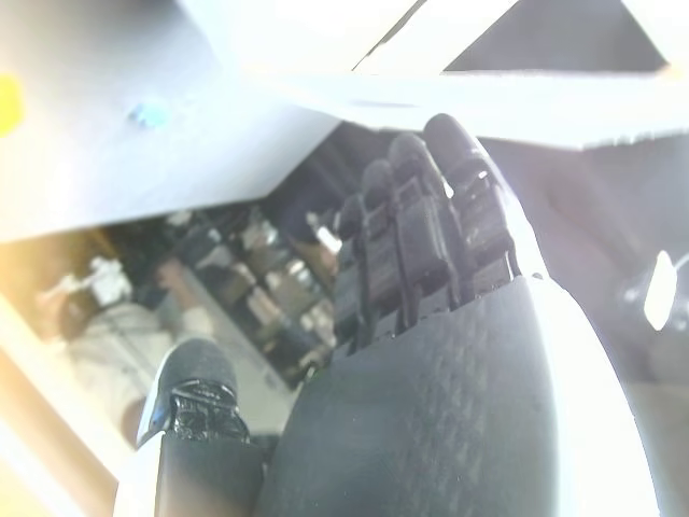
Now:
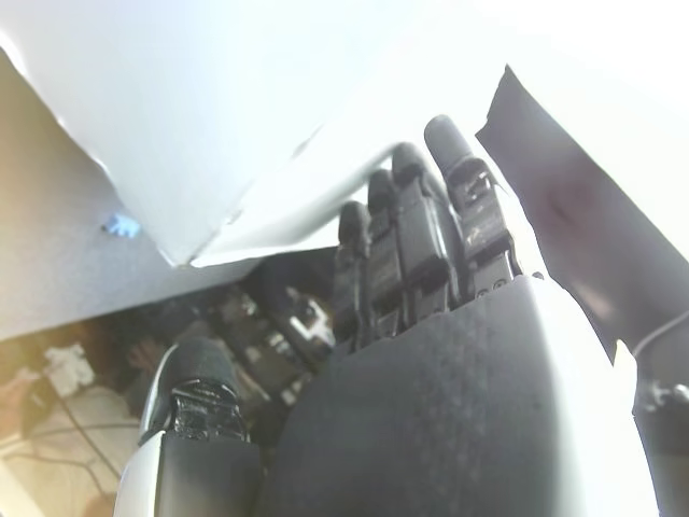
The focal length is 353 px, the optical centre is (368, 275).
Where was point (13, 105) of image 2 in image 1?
out of view
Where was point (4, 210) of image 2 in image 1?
[32, 82]
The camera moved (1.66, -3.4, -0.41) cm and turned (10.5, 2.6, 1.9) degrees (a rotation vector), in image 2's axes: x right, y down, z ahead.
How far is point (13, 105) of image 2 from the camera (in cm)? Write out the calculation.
Same point in image 1: out of view, so can't triangulate
Depth ≈ 19.4 cm
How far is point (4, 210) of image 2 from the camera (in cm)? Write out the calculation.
Same point in image 1: (32, 82)
Lens distortion: too large to triangulate
Depth ≈ 24.5 cm
